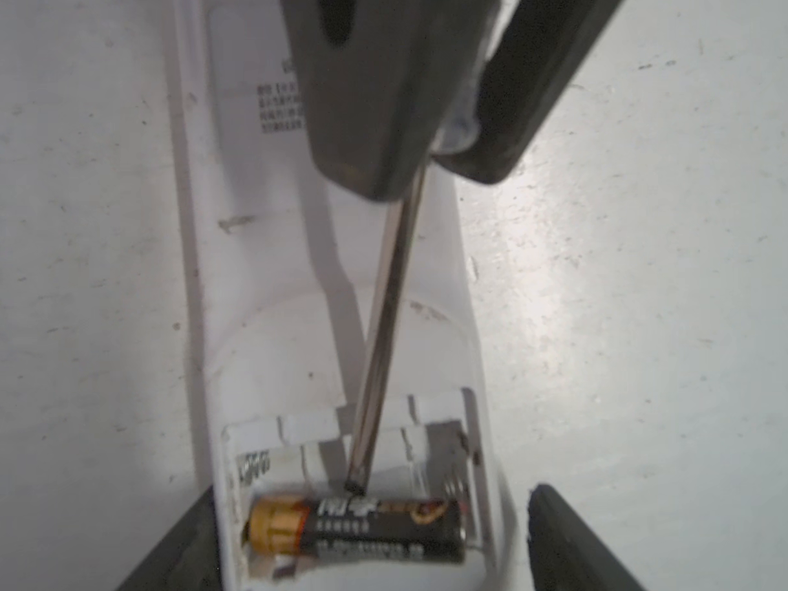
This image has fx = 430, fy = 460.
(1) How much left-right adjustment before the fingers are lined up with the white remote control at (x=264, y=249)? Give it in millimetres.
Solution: left: 21
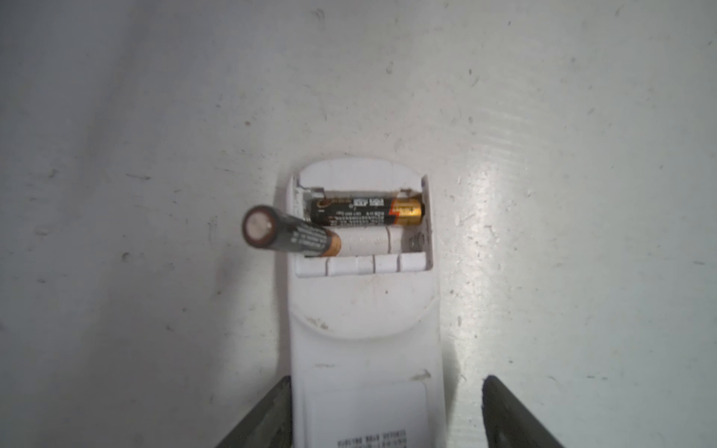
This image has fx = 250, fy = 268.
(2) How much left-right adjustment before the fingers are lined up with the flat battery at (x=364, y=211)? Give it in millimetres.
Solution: left: 7
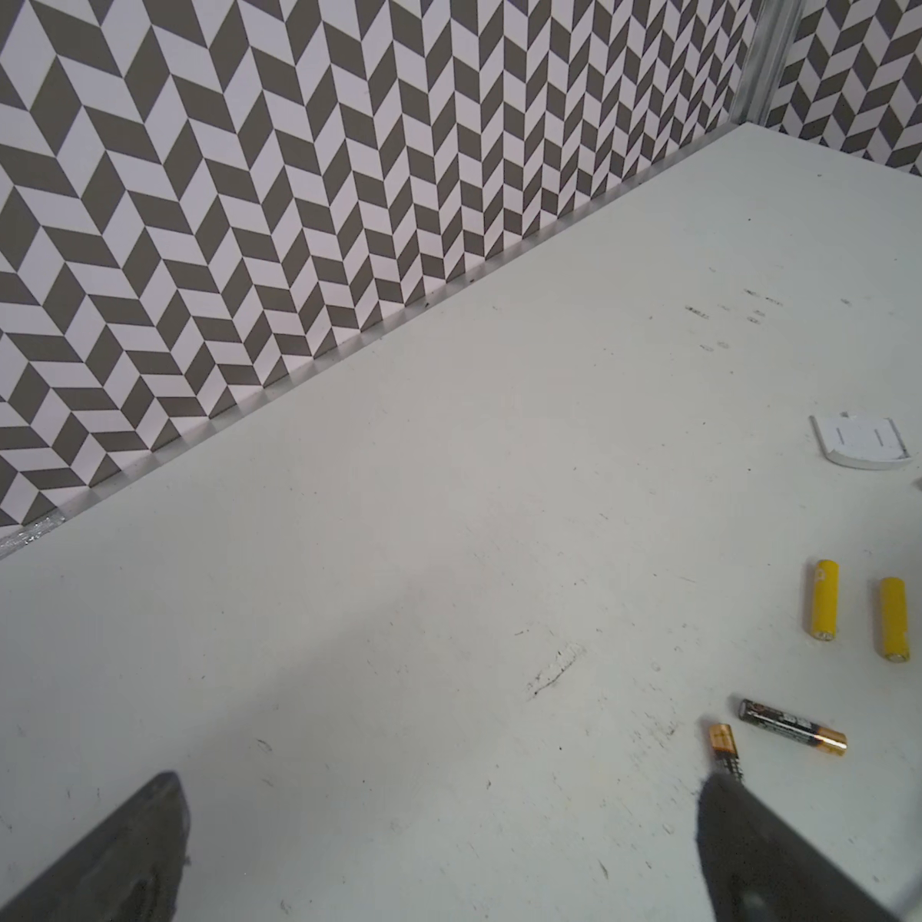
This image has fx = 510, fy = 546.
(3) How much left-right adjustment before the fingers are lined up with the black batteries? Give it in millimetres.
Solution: right: 172
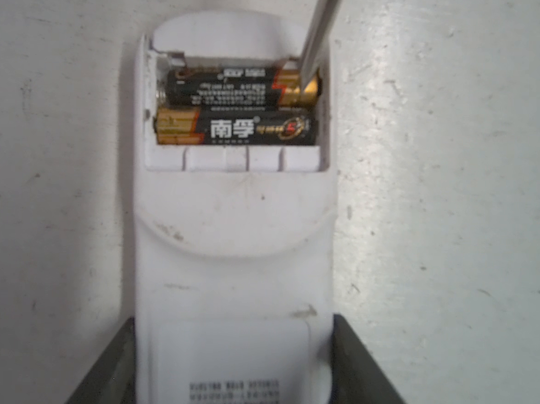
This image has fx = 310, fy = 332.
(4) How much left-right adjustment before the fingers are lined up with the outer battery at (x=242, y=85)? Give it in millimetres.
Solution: right: 6
